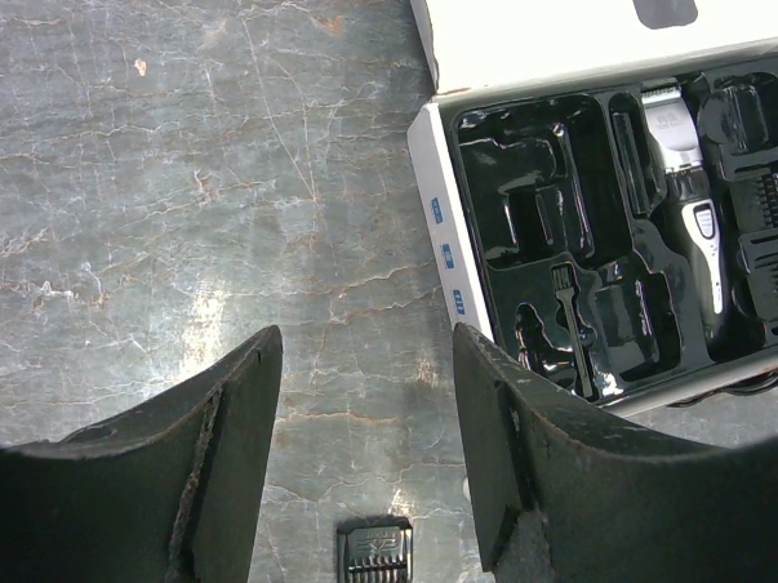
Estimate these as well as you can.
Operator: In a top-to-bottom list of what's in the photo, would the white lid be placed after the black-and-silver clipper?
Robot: No.
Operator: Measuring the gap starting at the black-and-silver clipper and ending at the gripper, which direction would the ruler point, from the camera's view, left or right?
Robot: Left.
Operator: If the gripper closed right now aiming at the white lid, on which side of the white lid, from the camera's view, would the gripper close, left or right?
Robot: Left.
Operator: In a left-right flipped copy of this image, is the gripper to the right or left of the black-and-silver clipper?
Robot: Right.
